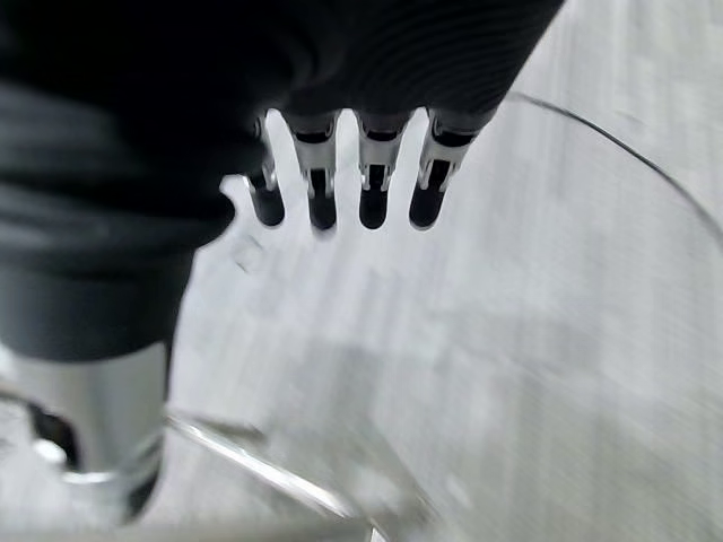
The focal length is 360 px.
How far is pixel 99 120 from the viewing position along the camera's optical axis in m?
0.056

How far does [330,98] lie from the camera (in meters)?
0.095

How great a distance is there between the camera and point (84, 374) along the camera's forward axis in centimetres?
8.3

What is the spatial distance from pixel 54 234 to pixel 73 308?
1.8cm

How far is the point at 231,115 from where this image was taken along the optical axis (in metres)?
0.065

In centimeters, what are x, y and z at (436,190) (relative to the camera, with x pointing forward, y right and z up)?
(16.6, 4.3, 4.7)

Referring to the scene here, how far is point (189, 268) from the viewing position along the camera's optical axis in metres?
0.085

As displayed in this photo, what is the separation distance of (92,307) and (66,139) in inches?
1.36

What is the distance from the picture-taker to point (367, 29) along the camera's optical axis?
0.072 metres

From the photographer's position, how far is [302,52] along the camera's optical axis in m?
0.065

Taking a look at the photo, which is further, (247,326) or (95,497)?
(247,326)

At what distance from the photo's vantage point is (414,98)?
0.094 meters

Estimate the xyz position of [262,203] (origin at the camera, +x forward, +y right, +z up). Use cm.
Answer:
(18.1, -4.2, 4.5)

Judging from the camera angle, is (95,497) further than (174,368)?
No

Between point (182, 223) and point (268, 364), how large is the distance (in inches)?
12.03

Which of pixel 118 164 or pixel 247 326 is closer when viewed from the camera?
pixel 118 164

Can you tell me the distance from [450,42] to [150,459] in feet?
0.461

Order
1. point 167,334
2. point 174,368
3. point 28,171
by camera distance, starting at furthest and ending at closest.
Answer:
point 174,368, point 167,334, point 28,171

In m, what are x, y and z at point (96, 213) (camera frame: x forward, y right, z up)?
(0.063, -0.043, 0.014)

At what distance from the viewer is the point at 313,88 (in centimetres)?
8.8

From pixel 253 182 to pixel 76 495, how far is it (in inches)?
5.24

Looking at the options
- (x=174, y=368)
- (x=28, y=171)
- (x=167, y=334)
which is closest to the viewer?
(x=28, y=171)
